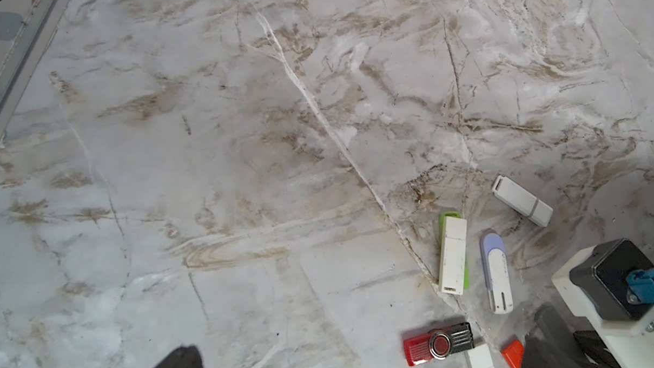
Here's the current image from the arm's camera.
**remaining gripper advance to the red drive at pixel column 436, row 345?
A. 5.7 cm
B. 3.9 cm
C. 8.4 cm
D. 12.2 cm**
D.

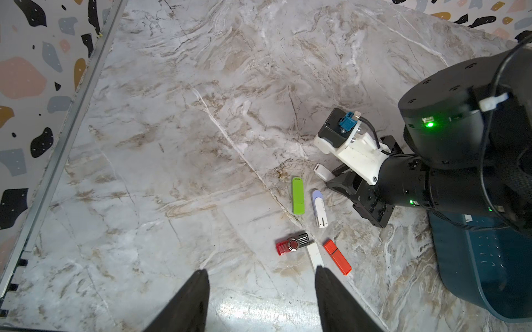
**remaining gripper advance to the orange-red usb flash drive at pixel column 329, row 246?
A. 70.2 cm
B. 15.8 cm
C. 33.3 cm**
B.

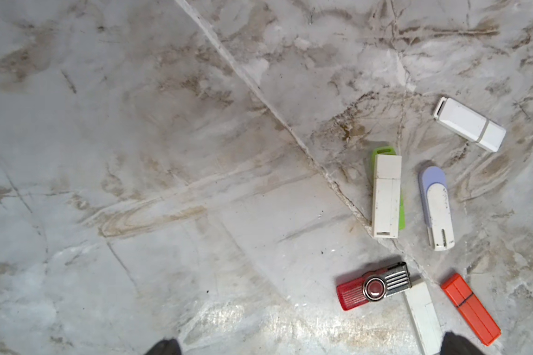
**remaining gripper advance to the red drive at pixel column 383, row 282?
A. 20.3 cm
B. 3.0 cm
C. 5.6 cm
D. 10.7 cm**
D.

